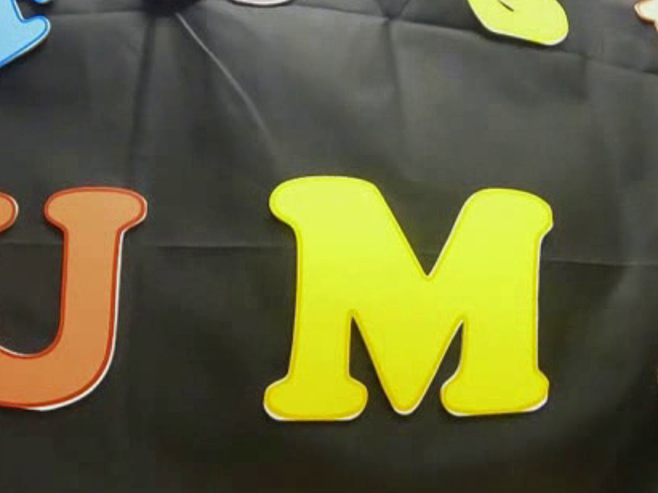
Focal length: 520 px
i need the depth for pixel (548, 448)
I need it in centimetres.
55.3 centimetres.

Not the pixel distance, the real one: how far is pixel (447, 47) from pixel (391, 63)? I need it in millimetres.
95 millimetres.

